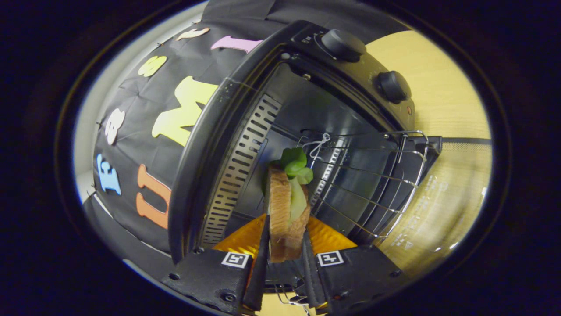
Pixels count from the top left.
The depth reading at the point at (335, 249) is 7 cm.
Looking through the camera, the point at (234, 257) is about 6 cm away.
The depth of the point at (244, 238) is 9 cm.
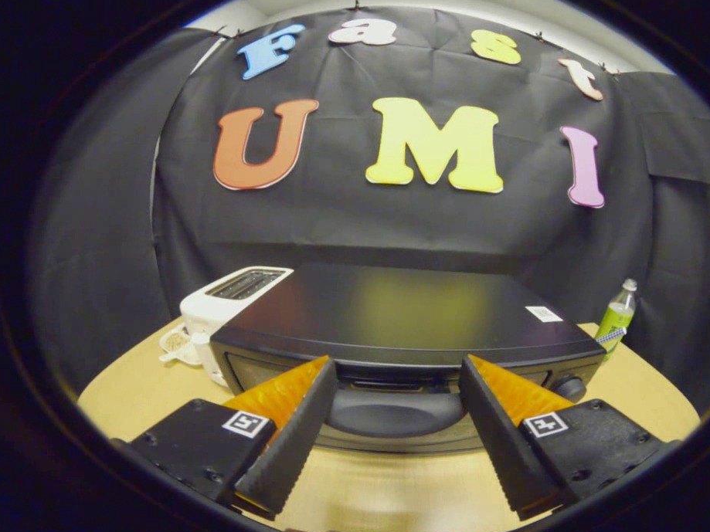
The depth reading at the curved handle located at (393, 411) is 10 cm.
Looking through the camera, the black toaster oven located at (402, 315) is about 20 cm away.
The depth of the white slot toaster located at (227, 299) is 29 cm.
